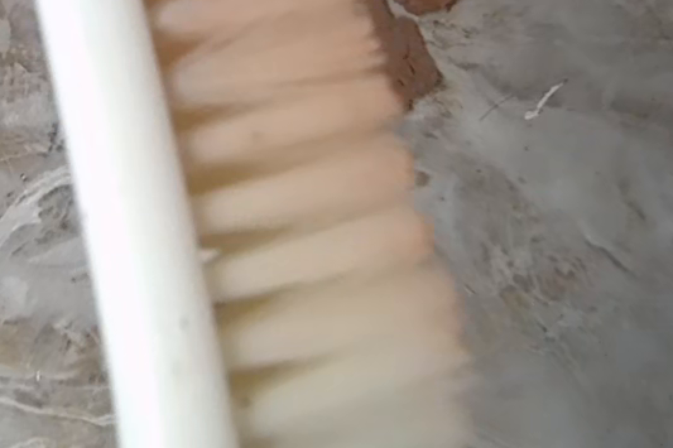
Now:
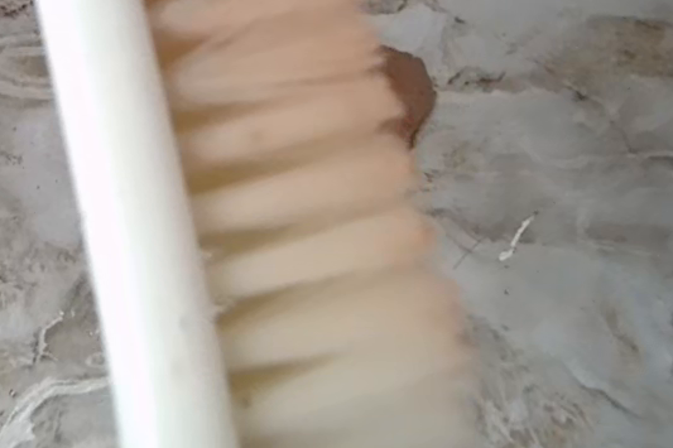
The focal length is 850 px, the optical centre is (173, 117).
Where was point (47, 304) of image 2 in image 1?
hidden
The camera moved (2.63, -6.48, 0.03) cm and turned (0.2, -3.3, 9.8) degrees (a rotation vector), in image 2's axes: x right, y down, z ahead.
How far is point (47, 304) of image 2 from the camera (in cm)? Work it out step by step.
In image 1: hidden, so can't triangulate
Depth by eye: about 31.5 cm
